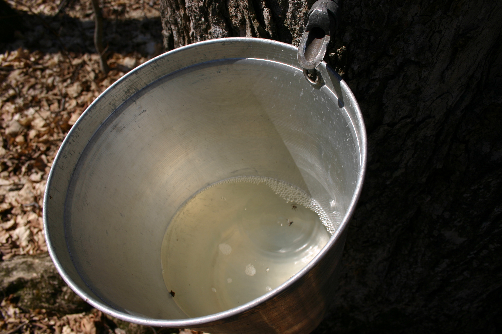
For this image, determine the depth of the bucket rim.
1: 30 inches
2: 12 inches
3: 8 inches
4: 19 inches

2

Ignore everything else; how wide is the bucket rim?
1: 11 inches
2: 5 inches
3: 3 inches

1

